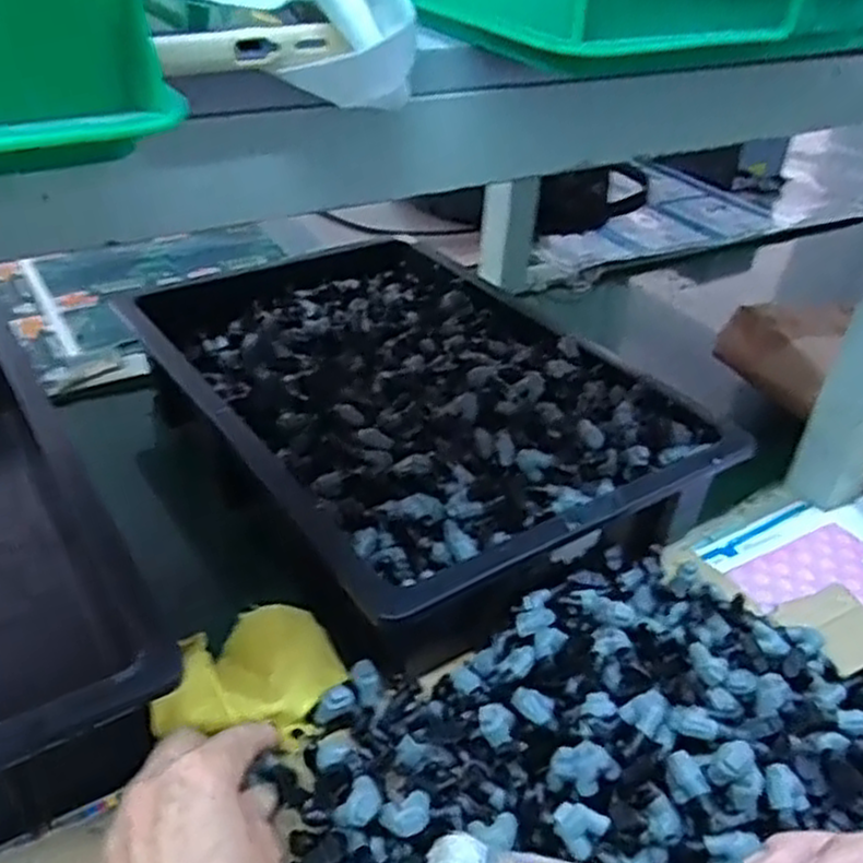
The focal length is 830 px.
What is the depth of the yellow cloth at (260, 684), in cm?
46.5
